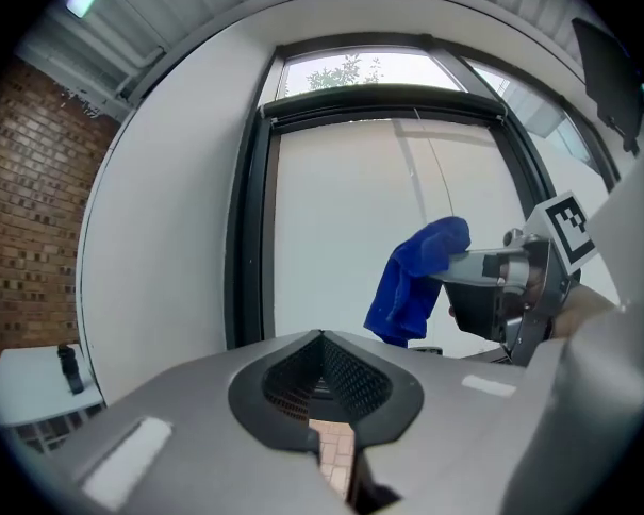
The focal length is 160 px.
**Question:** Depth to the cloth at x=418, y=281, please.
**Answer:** 14.7 centimeters

